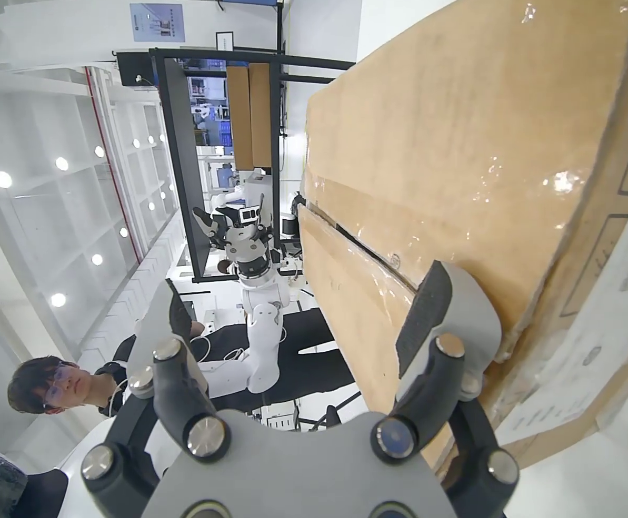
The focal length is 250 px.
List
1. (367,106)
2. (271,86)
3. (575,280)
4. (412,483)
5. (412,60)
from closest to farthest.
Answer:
(412,483)
(575,280)
(412,60)
(367,106)
(271,86)

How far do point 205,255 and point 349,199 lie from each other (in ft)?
3.142

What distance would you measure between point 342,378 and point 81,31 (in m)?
4.203

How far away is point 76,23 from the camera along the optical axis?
236.0 cm

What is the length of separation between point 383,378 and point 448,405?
111mm

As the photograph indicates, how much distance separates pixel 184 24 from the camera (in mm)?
2560

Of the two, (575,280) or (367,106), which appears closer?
(575,280)

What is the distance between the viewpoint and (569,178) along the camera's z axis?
65 mm

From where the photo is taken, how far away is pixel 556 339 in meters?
0.089

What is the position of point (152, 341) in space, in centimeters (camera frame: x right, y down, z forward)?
(-5.2, 2.7, 8.3)

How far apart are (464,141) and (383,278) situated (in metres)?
0.085

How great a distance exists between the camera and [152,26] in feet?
8.292

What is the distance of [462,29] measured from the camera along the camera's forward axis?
7.9 cm

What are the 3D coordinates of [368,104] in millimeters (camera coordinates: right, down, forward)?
(32, -90, 146)

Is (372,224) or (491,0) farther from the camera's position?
(372,224)

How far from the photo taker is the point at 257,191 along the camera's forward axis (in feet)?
2.818

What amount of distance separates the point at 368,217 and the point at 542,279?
95mm

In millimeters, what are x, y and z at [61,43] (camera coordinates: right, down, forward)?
(-2788, -2371, 2421)

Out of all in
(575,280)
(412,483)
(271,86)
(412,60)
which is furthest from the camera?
(271,86)

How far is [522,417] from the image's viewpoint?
3.77 inches

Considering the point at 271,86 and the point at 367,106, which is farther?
the point at 271,86

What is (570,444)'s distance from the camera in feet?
0.532

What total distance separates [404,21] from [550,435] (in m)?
0.515
